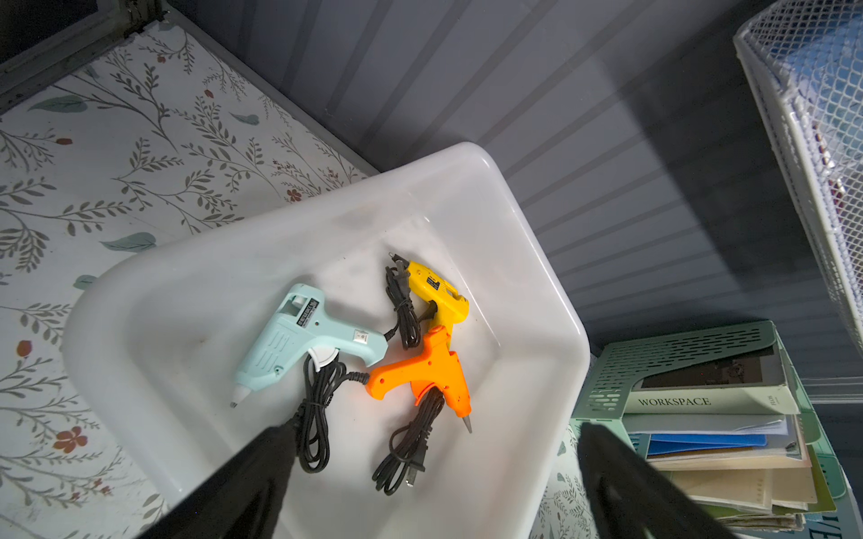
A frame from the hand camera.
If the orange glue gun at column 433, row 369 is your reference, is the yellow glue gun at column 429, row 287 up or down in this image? up
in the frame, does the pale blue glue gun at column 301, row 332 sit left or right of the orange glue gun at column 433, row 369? left
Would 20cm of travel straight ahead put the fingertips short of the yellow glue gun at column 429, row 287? Yes.
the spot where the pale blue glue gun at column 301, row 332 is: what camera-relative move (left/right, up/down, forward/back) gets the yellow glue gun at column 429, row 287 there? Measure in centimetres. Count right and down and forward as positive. [-11.9, 3.3, -10.7]
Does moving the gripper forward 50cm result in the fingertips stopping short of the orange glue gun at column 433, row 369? No.
